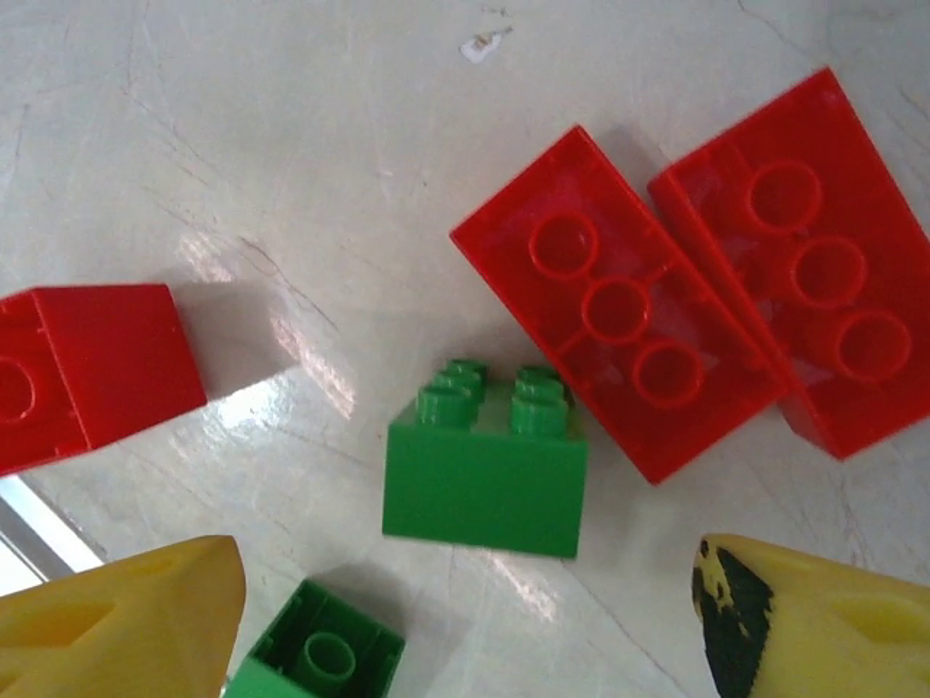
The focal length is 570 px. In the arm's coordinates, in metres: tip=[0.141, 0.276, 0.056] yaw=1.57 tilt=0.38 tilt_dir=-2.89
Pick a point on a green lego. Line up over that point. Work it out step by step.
Green lego: pixel (486, 457)
Going straight down, the gripper lands at: (467, 566)
Error right in the image ≈ 0.003 m
Error up in the image ≈ 0.019 m
Image right, in the arm's axes = (cos(yaw), sin(yaw)) = (cos(1.57), sin(1.57)) = (0.001, 1.000)
Image up, in the arm's axes = (-sin(yaw), cos(yaw)) = (-1.000, 0.001)
Move = error right × image right + error up × image up = 0.003 × (0.001, 1.000) + 0.019 × (-1.000, 0.001) = (-0.019, 0.003) m
Target = tip + move = (0.141, 0.276) + (-0.019, 0.003) = (0.122, 0.279) m
Distance to move = √((-0.019)² + 0.003²) = 0.019 m
Lined up to begin with (within 0.02 m)? 0.019 < 0.02, so yes
